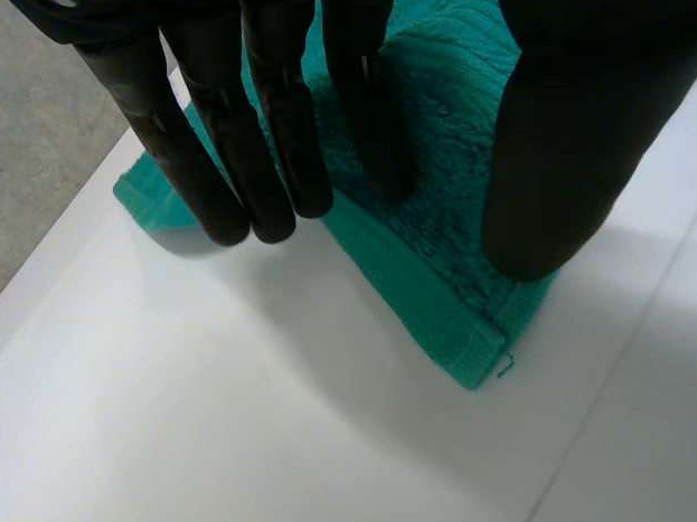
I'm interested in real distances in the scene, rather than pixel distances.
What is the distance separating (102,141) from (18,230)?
13.2cm

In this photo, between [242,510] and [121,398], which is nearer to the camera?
[242,510]

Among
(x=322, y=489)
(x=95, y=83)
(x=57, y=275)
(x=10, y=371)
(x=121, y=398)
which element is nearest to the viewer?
(x=322, y=489)

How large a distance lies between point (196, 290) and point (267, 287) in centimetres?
5.2

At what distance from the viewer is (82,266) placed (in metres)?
0.314

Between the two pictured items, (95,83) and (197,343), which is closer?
(197,343)

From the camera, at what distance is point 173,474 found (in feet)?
0.517

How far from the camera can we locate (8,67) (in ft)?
1.414

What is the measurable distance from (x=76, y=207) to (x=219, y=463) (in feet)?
1.351

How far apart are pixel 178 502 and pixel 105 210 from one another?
0.302 m

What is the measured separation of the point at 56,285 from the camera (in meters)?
0.341

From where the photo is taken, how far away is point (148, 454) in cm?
17.2

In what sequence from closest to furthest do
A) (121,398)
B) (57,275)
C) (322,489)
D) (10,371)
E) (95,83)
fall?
1. (322,489)
2. (121,398)
3. (10,371)
4. (57,275)
5. (95,83)

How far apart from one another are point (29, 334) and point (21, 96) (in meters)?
0.280

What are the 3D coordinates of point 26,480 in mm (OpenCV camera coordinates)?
(-162, 110, 217)

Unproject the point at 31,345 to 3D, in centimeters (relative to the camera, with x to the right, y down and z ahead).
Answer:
(-21.3, 5.7, 29.1)

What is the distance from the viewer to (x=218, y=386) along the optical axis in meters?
0.168

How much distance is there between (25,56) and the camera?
0.436m

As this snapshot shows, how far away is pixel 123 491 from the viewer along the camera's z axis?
0.169 meters

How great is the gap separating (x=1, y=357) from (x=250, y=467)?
1.000ft

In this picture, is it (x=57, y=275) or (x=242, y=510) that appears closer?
(x=242, y=510)

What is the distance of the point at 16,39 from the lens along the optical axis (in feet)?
1.405

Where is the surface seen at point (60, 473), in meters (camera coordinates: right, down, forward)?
(-0.134, 0.099, 0.202)
